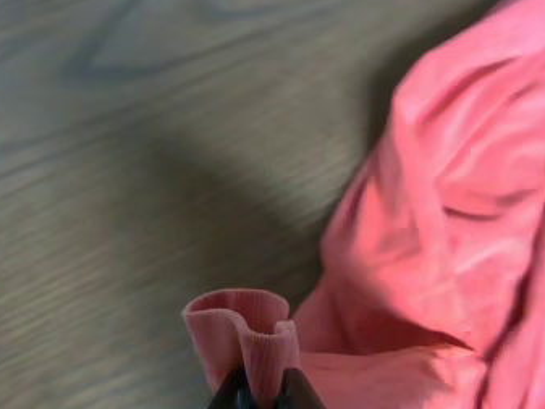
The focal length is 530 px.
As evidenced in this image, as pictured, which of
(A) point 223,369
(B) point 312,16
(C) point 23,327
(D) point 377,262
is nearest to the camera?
(A) point 223,369

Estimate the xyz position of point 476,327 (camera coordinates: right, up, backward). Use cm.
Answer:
(11.7, -7.1, -30.1)

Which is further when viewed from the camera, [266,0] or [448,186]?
[266,0]

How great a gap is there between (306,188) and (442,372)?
132mm

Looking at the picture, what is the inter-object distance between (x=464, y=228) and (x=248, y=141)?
0.466ft

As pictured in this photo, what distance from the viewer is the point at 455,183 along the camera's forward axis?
0.32 meters

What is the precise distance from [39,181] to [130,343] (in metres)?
0.12

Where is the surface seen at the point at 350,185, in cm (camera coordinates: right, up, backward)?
(4.9, 1.2, -33.1)

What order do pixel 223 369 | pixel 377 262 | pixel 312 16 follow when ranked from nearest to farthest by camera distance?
1. pixel 223 369
2. pixel 377 262
3. pixel 312 16

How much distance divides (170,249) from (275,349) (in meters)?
0.24

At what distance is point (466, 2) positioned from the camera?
1.169 ft

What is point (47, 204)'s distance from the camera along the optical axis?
32.9 centimetres

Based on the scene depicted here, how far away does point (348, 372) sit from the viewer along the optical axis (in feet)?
0.93

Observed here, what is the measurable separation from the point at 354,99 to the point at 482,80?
0.256ft

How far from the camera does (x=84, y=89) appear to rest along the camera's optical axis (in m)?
0.34

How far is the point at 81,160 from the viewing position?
33.4 cm

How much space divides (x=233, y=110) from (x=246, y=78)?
0.02 metres

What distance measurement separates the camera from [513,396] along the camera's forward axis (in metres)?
0.29

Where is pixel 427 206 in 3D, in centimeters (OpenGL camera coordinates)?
(8.6, -0.1, -29.3)

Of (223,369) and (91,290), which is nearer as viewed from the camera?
(223,369)

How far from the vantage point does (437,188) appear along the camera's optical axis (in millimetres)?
322

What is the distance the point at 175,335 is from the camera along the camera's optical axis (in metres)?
0.31
